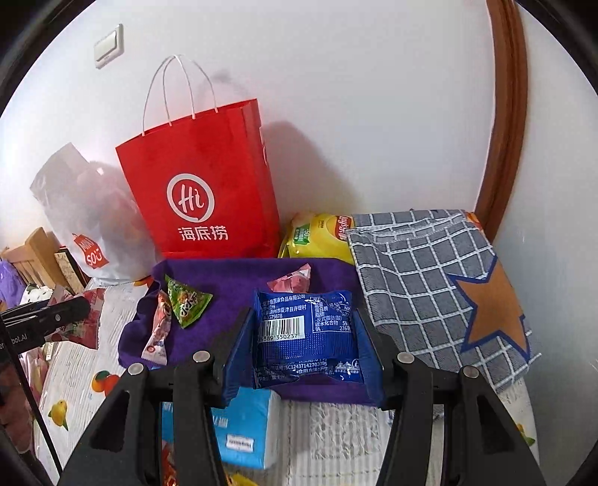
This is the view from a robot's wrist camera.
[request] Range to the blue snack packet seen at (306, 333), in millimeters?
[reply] 99 millimetres
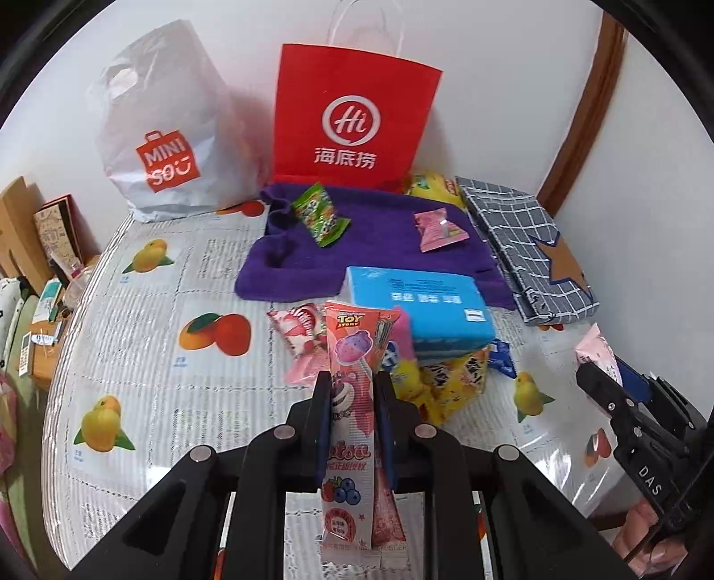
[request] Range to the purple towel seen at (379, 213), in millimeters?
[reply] 444 millimetres
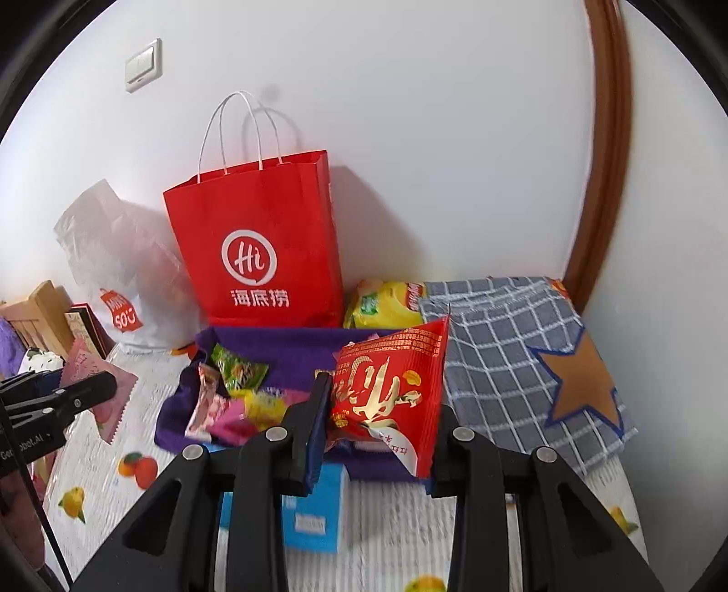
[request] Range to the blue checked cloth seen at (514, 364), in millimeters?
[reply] 349 millimetres
